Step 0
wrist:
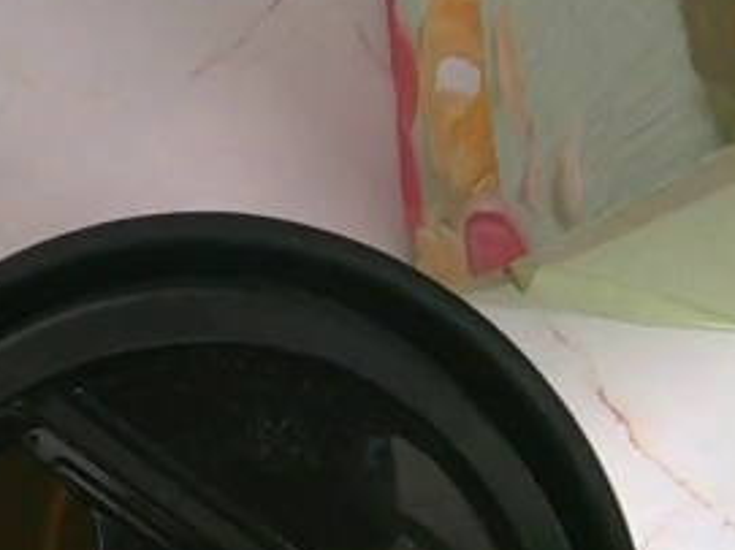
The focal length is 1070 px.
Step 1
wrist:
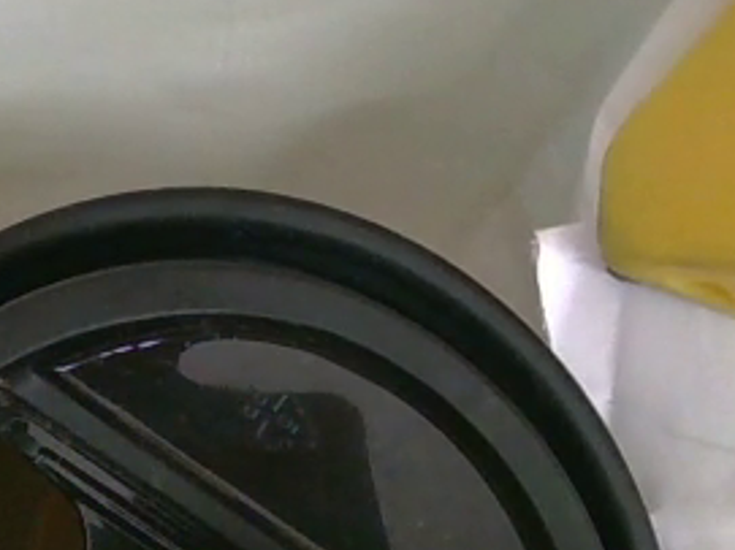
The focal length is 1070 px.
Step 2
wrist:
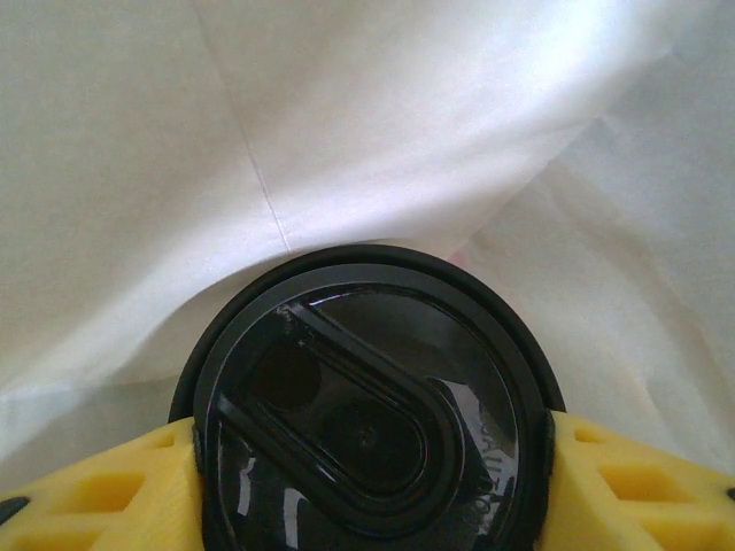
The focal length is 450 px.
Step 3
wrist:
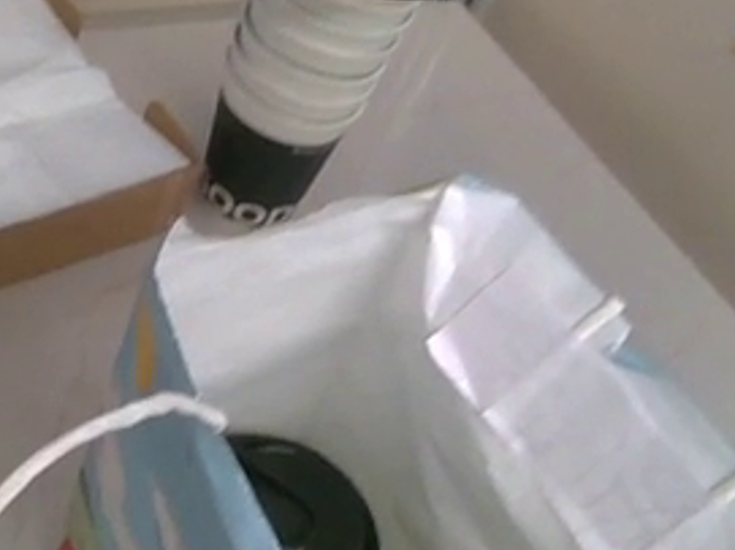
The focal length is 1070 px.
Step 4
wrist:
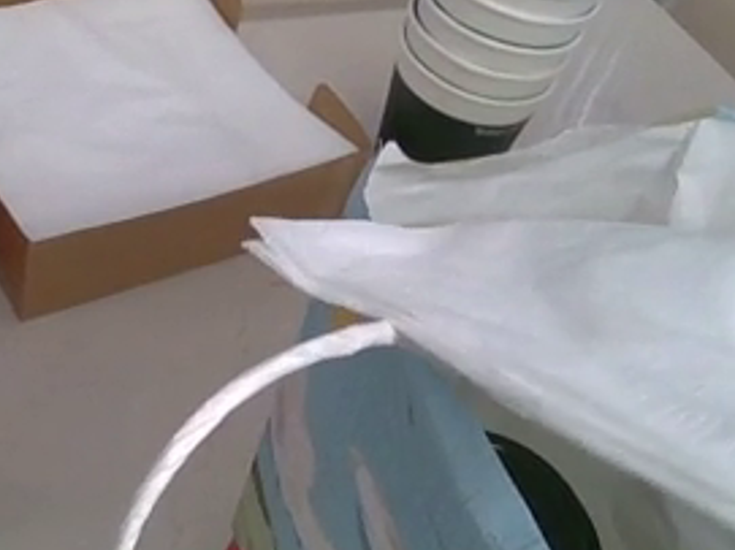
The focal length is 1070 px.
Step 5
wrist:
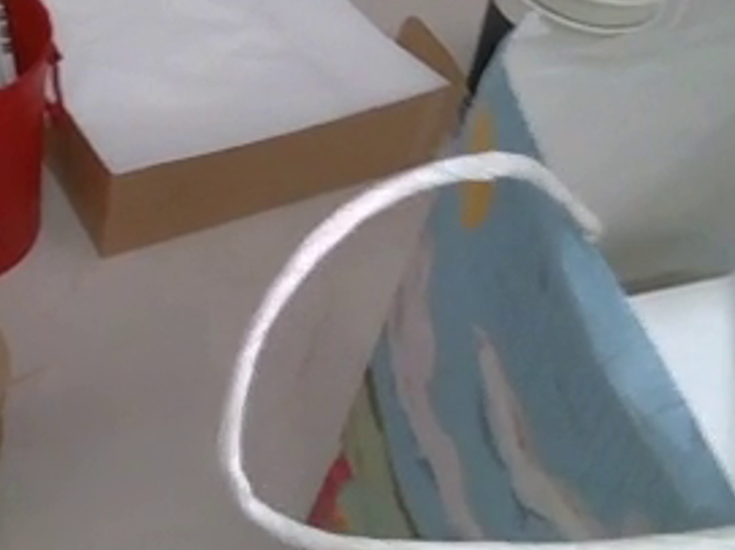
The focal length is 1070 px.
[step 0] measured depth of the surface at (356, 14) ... 9 in
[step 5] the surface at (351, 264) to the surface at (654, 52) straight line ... 11 in
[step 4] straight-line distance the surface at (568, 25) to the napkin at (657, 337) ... 14 in
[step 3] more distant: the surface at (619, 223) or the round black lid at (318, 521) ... The surface at (619, 223)
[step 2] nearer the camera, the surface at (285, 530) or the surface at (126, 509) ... The surface at (126, 509)
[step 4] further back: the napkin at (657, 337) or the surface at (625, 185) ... The surface at (625, 185)
